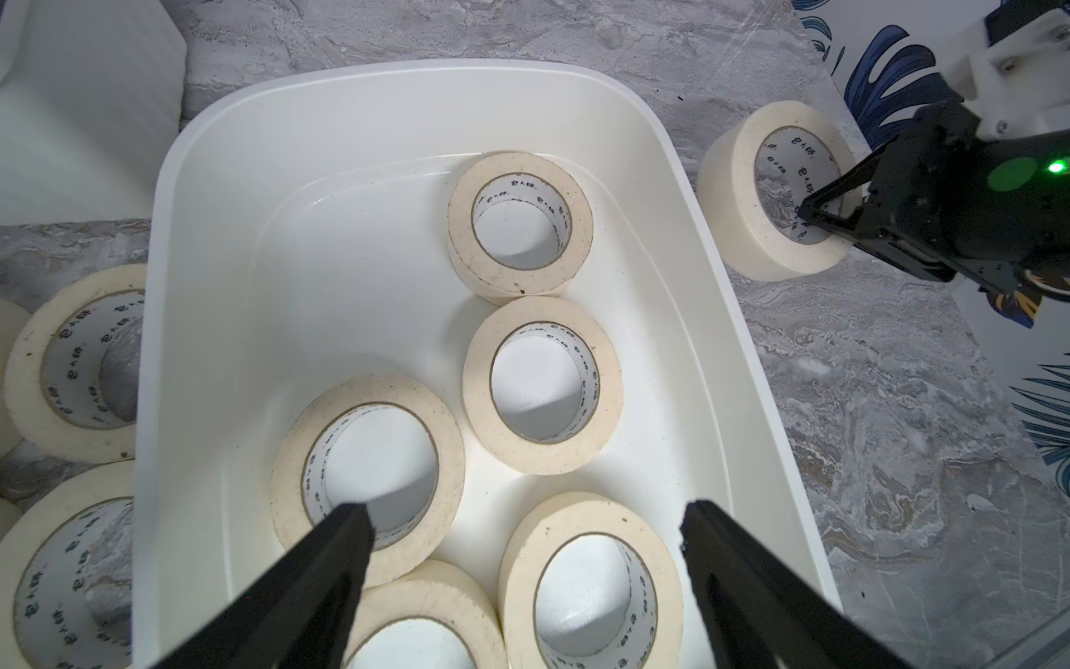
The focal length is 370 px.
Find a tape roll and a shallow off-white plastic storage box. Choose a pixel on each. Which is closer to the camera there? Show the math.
Tape roll: at (782, 154), depth ≈ 33.0 cm
Shallow off-white plastic storage box: at (306, 289), depth ≈ 28.8 cm
Compare the depths: 28.8 < 33.0
Answer: shallow off-white plastic storage box
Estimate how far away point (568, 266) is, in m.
0.291
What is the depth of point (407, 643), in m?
0.241
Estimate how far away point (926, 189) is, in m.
0.241
